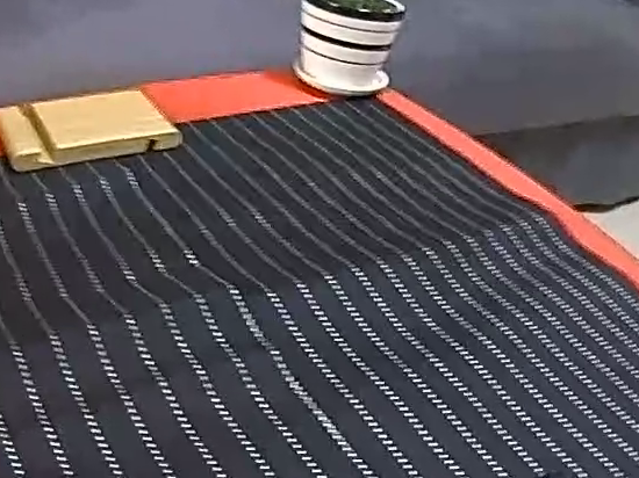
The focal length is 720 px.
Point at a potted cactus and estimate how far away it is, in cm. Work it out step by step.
Position in the image: (349, 24)
Edge pixels: (301, 17), (399, 27)
Apparent size = √((399 − 301)² + (27 − 17)²) = 99 px
Actual size ≈ 8.8 cm
Depth = focal length × actual size ÷ apparent size = 720 × 8.8 ÷ 99 = 64.0 cm
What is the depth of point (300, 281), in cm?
41.3
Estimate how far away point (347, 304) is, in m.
0.405
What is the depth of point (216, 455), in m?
0.316
